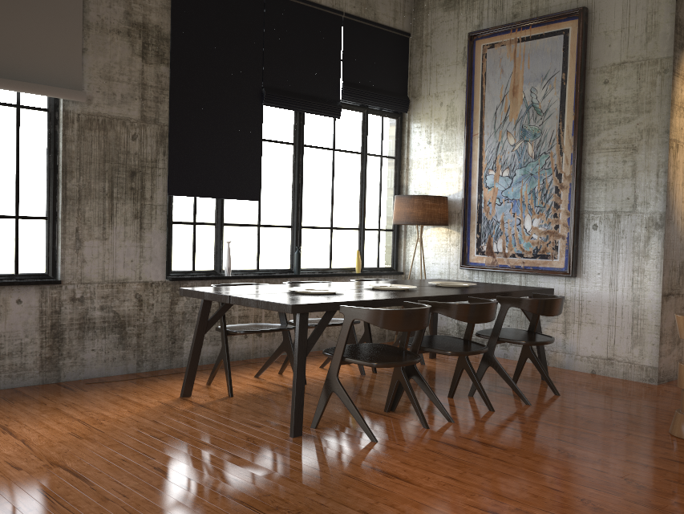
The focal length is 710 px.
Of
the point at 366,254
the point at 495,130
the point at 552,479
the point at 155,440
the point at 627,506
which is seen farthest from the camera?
the point at 366,254

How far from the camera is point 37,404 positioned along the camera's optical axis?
6.08 meters

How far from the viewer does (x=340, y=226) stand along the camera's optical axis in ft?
31.3

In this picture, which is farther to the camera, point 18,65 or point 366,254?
point 366,254

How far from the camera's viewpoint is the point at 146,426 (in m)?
5.49

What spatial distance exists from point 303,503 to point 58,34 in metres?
5.08

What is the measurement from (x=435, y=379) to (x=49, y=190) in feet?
14.3

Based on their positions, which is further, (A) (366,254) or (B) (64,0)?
(A) (366,254)

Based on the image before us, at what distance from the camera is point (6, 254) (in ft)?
21.8

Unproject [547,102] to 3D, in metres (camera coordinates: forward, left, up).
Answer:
(8.55, -2.47, 1.86)

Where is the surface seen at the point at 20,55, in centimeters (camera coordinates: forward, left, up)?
(654, 294, 185)

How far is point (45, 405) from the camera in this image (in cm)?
604

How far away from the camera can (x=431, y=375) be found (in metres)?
7.83

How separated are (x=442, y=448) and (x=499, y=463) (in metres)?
0.47

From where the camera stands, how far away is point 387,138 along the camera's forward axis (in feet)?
33.2

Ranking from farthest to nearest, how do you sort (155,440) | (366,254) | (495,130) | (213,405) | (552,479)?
(366,254) > (495,130) > (213,405) > (155,440) > (552,479)

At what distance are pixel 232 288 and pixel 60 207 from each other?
1920 mm

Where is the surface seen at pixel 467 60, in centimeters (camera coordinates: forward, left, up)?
(933, -165, 257)

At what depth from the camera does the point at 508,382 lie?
6662 mm

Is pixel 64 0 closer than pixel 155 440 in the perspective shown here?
No

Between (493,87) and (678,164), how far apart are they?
2.49 meters

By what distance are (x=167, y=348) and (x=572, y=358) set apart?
4.68m

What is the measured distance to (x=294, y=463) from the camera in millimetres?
4736
